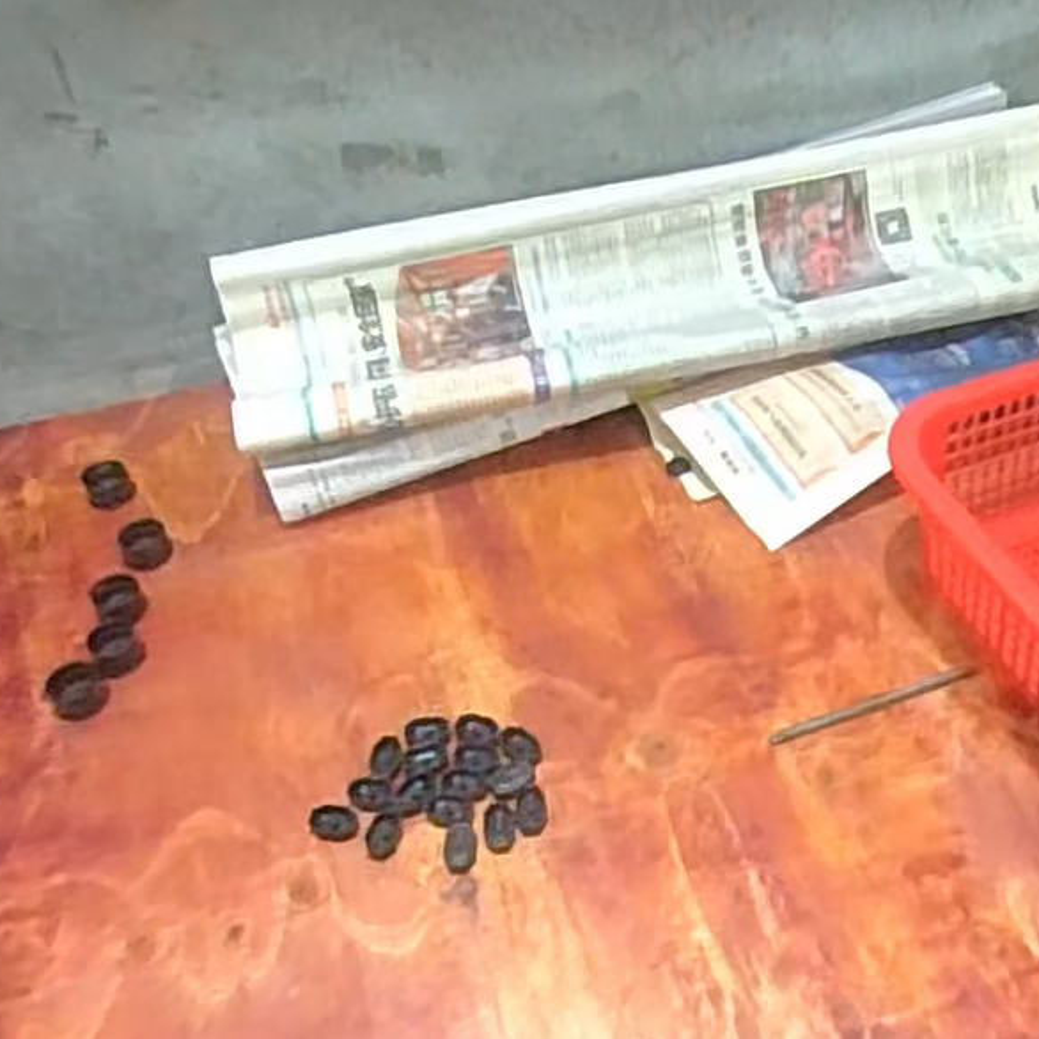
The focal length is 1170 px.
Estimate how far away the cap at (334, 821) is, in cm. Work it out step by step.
Edges: (307, 822), (360, 822)
True span: about 2.4 cm
Apparent span = 360 - 307 = 53 px
Distance = focal length * true span / apparent span = 1170 * 2.4 / 53 = 53.0 cm
